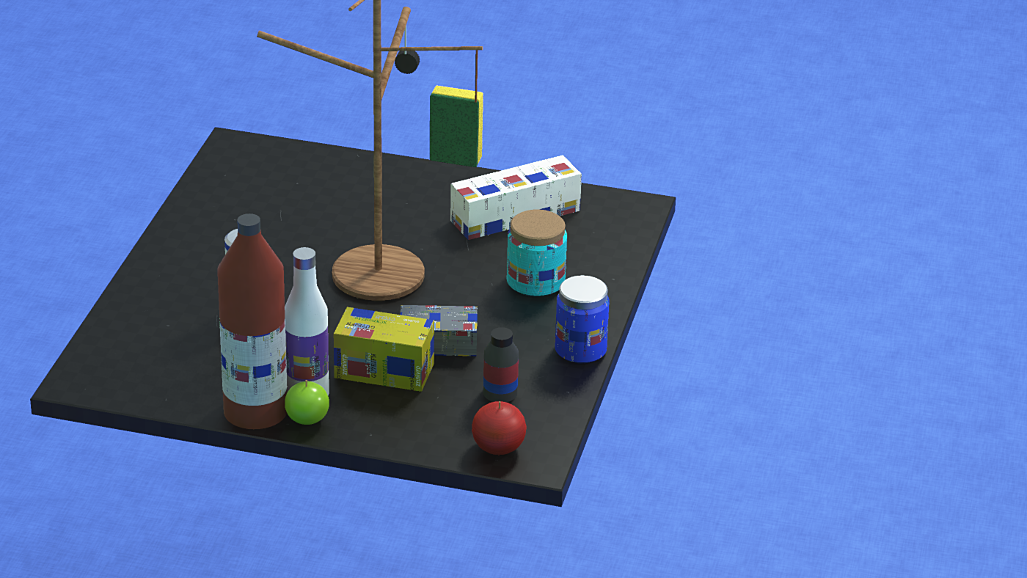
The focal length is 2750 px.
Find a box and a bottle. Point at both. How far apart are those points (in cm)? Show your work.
Box: at (449, 327), depth ≈ 388.9 cm
Bottle: at (252, 329), depth ≈ 366.3 cm
Gap across the image ≈ 25.6 cm
Depth gap = 388.9 - 366.3 = 22.6 cm
Total distance = √(gap across the image² + depth gap²) = √(25.6² + 22.6²) = 34.1 cm
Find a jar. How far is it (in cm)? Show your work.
Pixel: (582, 319)
Edge pixels: (579, 362), (584, 276)
Span in pixels = √((584 - 579)² + (362 - 276)²) = 86 px
Actual span ≈ 12.3 cm
Depth = focal length × actual span / span in pixels = 2750 × 12.3 / 86 = 393.3 cm
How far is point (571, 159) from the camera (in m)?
5.924
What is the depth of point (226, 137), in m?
4.395
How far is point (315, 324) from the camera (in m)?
3.733
